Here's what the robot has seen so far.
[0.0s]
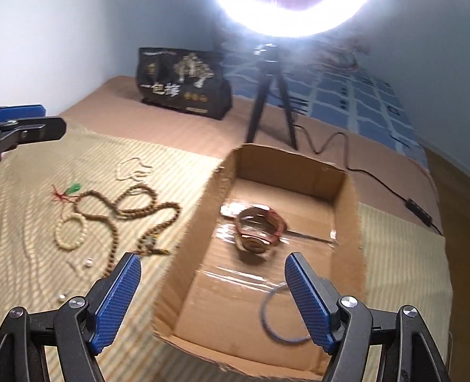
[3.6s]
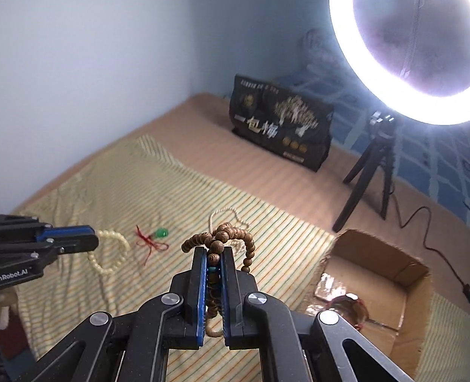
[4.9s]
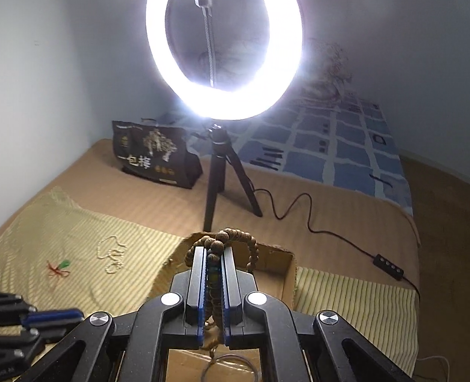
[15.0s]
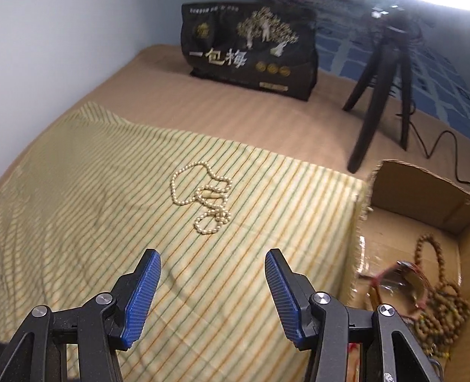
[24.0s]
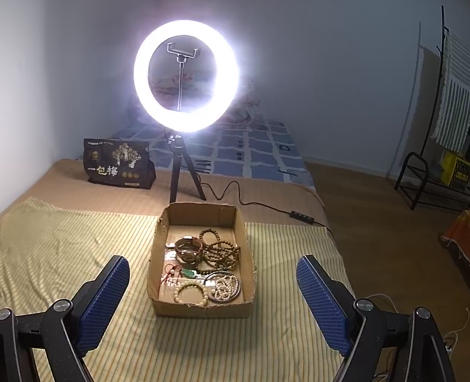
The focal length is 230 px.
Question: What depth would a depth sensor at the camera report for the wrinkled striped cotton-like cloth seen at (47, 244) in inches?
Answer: about 15.9 in

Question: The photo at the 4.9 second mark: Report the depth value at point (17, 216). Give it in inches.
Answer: about 16.8 in

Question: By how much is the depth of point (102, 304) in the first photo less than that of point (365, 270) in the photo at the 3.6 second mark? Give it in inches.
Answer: 9.1 in

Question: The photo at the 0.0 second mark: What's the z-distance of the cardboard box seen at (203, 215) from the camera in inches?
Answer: about 9.7 in

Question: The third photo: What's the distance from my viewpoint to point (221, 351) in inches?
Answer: about 10.0 in

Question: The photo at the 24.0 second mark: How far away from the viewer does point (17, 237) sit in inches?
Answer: about 15.1 in

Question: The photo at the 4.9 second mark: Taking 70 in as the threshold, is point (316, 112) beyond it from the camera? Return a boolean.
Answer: false

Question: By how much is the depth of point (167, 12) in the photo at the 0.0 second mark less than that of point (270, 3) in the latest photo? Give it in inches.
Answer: 23.0 in

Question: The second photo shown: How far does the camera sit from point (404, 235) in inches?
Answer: about 13.7 in

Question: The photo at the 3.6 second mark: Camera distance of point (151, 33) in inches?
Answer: about 18.3 in

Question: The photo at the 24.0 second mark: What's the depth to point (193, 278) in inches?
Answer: about 16.1 in

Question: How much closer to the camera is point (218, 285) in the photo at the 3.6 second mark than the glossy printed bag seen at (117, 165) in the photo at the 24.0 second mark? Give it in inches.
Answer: 20.5 in

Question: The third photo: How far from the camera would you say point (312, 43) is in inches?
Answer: about 33.4 in

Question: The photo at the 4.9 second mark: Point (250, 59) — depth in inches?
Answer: about 37.6 in

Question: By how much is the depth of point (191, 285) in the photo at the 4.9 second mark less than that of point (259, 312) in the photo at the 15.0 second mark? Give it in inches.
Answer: 3.2 in

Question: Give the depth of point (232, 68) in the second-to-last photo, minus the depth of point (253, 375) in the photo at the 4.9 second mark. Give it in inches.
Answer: 4.9 in

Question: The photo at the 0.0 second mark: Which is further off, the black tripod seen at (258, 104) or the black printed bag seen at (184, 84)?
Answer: the black printed bag

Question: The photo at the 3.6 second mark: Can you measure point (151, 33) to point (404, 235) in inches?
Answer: about 28.7 in

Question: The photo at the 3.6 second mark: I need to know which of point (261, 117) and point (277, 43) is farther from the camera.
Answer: point (277, 43)

